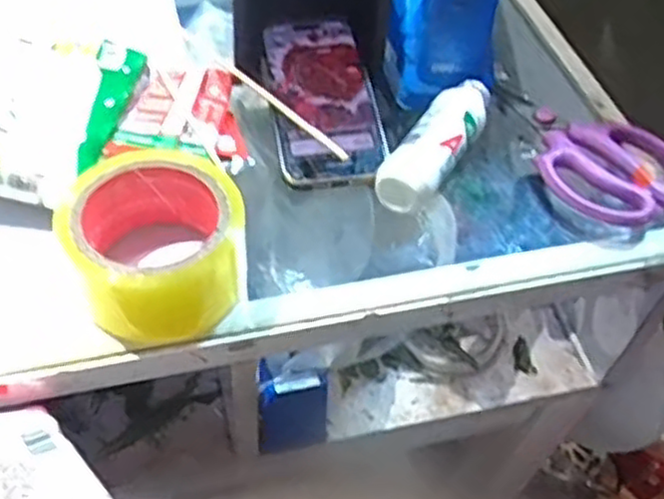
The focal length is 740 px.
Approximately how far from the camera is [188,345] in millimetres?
411

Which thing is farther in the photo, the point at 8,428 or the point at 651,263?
the point at 651,263

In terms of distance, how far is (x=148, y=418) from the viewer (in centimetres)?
55.3

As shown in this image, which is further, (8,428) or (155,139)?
(155,139)

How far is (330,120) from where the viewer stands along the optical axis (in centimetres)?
51.3

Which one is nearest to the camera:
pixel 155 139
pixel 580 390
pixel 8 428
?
pixel 8 428

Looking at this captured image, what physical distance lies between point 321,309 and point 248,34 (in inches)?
8.49

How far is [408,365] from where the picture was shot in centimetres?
59.9

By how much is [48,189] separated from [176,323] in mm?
122

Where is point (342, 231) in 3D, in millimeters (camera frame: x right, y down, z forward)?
(7, -13, 518)

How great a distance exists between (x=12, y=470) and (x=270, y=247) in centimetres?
23.9

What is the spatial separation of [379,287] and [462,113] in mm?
133

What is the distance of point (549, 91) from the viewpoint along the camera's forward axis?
0.619 meters

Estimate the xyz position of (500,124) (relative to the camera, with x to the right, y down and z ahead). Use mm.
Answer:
(130, -96, 586)

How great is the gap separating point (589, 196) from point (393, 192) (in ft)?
0.432

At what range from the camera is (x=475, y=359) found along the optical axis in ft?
1.935

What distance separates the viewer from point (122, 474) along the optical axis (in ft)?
1.753

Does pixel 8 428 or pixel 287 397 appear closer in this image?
pixel 8 428

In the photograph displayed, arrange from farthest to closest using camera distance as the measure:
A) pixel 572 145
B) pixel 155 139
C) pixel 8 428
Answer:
pixel 572 145, pixel 155 139, pixel 8 428

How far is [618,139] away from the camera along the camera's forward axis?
1.723 ft

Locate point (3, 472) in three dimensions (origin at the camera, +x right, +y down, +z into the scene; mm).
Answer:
(-151, 102, 324)

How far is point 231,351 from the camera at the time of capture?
1.386 feet

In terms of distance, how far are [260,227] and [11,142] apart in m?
0.168
